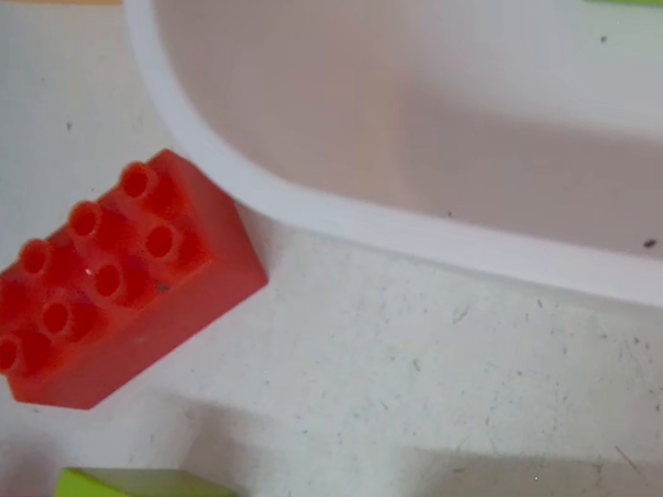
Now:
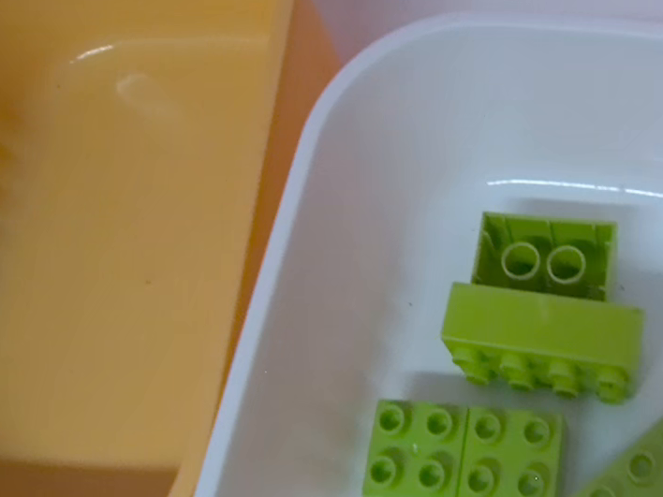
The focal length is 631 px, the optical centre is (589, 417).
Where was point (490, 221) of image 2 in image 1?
out of view
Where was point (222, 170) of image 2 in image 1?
out of view
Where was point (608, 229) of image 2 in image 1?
out of view
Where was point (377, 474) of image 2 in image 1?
out of view
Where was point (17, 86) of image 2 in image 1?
out of view
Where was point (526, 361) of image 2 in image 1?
out of view
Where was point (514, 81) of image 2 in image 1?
out of view
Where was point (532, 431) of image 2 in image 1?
out of view
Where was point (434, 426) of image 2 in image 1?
out of view
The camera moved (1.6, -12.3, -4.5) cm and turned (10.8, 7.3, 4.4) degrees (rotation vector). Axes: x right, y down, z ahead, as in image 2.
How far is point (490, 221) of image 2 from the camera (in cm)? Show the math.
Match in image 1: out of view, so can't triangulate
Depth ≈ 22.2 cm
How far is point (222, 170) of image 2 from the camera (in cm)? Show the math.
Match in image 1: out of view, so can't triangulate
Depth ≈ 26.1 cm
